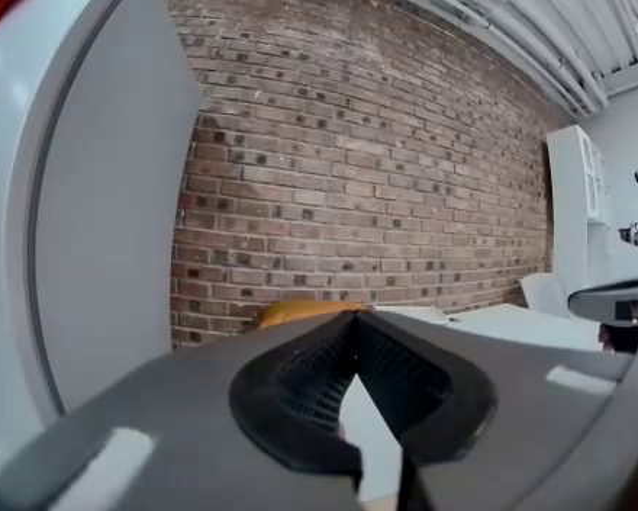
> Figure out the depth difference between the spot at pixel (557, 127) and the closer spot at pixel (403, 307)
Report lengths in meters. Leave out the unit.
0.191
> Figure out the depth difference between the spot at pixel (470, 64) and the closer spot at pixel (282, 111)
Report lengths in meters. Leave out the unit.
0.129
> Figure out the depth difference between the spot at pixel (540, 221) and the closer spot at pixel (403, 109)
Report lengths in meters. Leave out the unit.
0.285
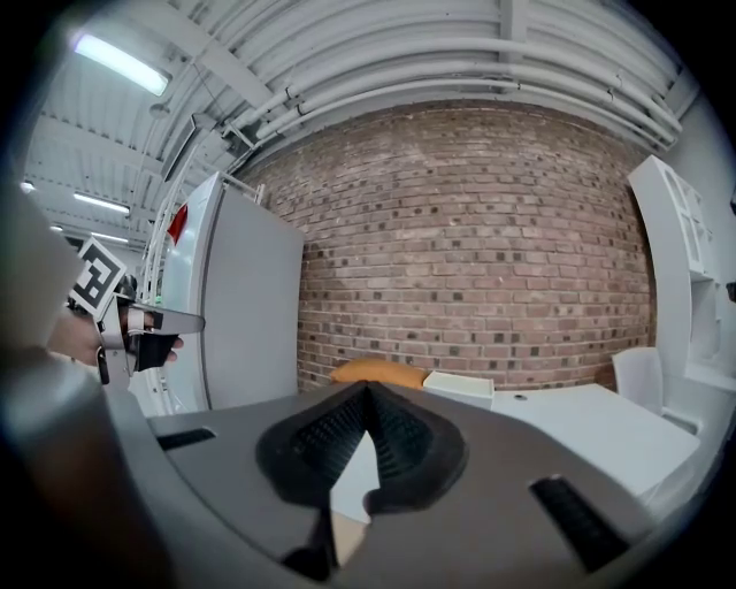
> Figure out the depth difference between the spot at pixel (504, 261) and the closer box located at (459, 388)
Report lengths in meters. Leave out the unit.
0.125
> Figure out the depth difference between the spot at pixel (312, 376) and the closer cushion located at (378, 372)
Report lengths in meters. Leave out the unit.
0.286
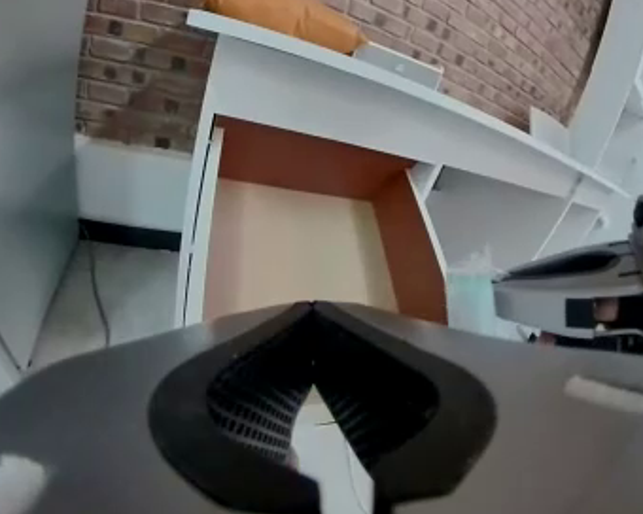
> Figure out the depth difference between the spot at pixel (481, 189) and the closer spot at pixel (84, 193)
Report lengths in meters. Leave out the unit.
0.158
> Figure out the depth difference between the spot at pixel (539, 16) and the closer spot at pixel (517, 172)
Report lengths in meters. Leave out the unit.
0.317
